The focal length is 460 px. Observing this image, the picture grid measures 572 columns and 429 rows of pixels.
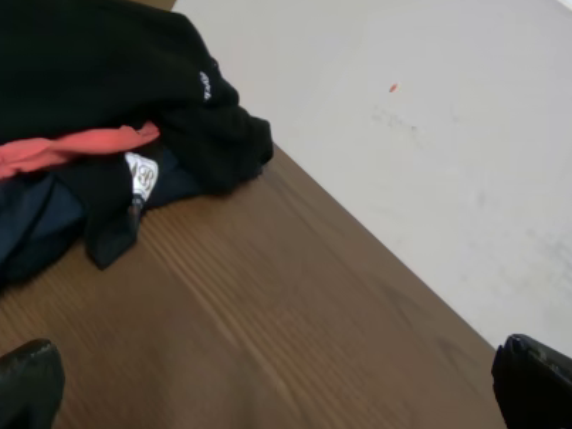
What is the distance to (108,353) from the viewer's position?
0.899ft

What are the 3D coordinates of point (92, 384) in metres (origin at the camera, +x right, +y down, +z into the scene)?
(-0.107, 0.094, 0.255)

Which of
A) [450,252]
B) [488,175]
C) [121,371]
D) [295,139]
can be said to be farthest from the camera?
[295,139]

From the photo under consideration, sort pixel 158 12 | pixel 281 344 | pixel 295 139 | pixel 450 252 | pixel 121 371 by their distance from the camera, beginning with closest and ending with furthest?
pixel 121 371
pixel 281 344
pixel 158 12
pixel 450 252
pixel 295 139

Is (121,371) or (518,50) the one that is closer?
(121,371)

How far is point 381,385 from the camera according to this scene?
408mm

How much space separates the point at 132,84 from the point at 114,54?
0.100ft

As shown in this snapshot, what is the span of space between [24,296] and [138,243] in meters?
0.100

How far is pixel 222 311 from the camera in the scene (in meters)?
0.356

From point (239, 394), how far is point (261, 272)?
0.135 meters

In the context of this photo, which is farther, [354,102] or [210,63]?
[354,102]

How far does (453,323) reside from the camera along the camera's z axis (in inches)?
23.23

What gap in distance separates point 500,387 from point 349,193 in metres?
0.563

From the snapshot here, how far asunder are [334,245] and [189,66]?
0.862ft

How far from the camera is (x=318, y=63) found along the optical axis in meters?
0.632

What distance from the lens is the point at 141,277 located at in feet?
1.092

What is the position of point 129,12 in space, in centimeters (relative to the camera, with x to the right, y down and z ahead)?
(-16.3, -21.1, 47.1)

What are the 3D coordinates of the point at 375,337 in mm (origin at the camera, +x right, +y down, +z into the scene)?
(88, 121, 459)

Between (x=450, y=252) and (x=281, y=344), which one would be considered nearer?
(x=281, y=344)

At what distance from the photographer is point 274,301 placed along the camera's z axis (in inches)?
15.99

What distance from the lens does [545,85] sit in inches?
20.81

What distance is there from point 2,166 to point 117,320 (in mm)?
114

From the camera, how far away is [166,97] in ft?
1.227
